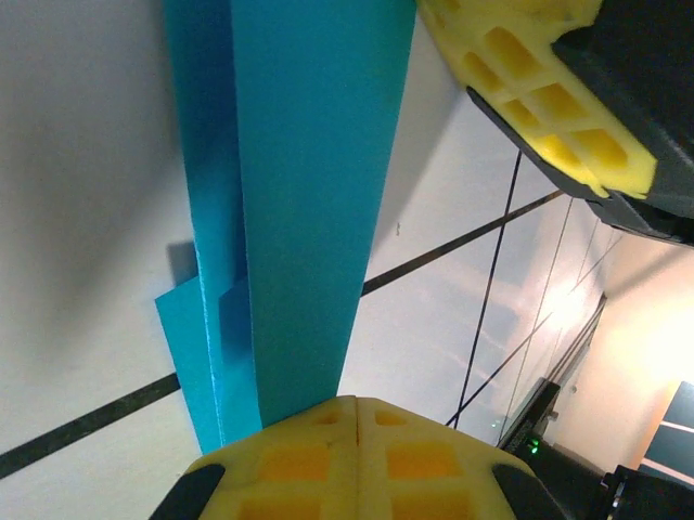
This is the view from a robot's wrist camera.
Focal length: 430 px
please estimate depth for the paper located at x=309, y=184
7.0 cm
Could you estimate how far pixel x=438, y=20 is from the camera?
8.3 cm
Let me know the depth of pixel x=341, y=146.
7.3 cm
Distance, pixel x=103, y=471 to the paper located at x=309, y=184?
5.7 cm
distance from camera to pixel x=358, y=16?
6.8 cm
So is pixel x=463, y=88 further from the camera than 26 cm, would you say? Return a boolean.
false
